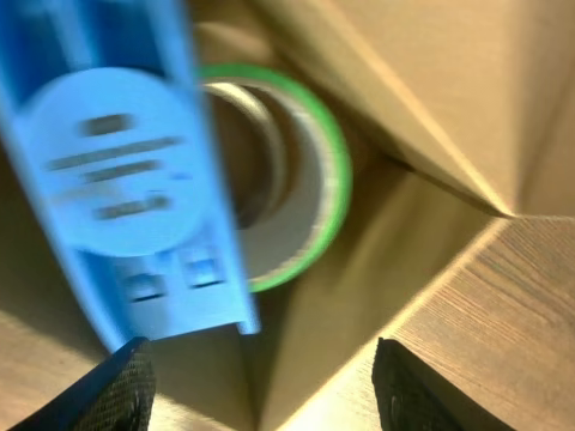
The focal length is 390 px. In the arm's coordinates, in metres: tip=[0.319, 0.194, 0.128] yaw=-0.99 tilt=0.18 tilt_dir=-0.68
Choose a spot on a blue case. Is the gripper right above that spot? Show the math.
Blue case: pixel (82, 64)
Where the gripper would land: (245, 272)
Gap right in the image ≈ -0.042 m
Gap up in the image ≈ 0.067 m
Image right, in the arm's axes = (cos(yaw), sin(yaw)) = (cos(-0.99), sin(-0.99)) = (0.549, -0.836)
Image up, in the arm's axes = (-sin(yaw), cos(yaw)) = (0.836, 0.549)
Move = gap right * image right + gap up * image up = -0.042 * (0.549, -0.836) + 0.067 * (0.836, 0.549) = (0.033, 0.072) m
Goal = tip + move = (0.319, 0.194) + (0.033, 0.072) = (0.352, 0.266) m
Distance to move = sqrt(0.033^2 + 0.072^2) = 0.079 m
Lined up (within 0.02 m)? 0.079 >= 0.02, so no
